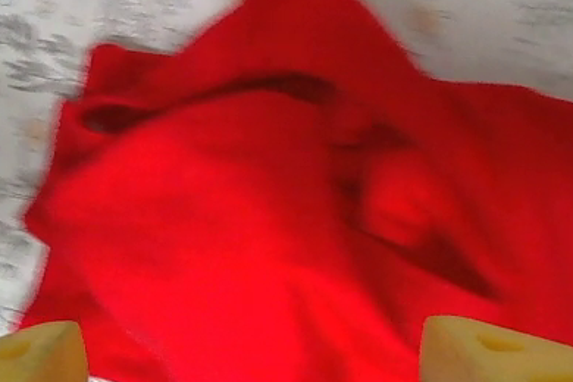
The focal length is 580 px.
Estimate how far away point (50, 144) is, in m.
0.305
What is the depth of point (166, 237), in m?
0.232
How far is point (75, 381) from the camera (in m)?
0.090
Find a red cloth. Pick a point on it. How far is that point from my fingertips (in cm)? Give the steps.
Where the fingertips would meet: pixel (254, 345), depth ≈ 9.3 cm
Red cloth: pixel (266, 197), depth ≈ 22.8 cm
Ahead = object depth - fingertip depth = 22.8 - 9.3 = 13.5 cm
Right of the fingertips ≈ 0.7 cm
Down from the fingertips ≈ -0.8 cm
Distance = √(ahead² + right² + down²) = √(13.5² + 0.7² + (-0.8)²) = 13.5 cm
